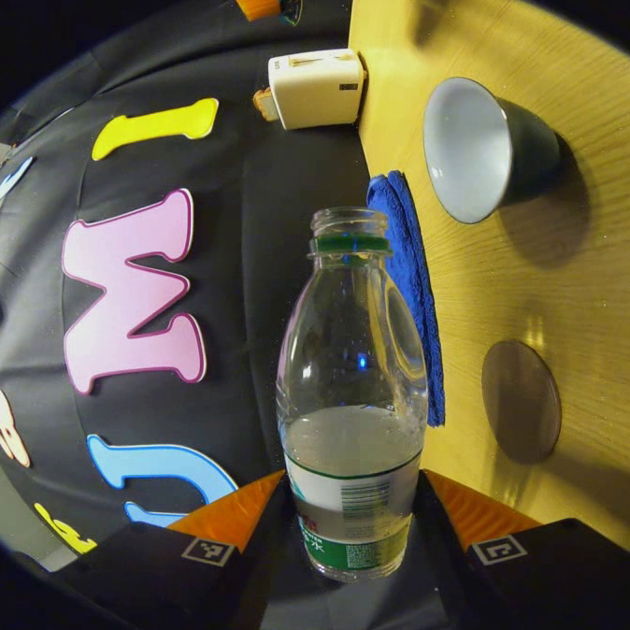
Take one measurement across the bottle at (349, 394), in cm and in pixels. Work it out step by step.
Physical size ≈ 5.5 cm
Edges: (277, 394), (426, 394)
Size in the image = 426 − 277 = 149 px
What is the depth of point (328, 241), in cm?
9.7
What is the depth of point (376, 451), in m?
0.096
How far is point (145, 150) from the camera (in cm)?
34.9
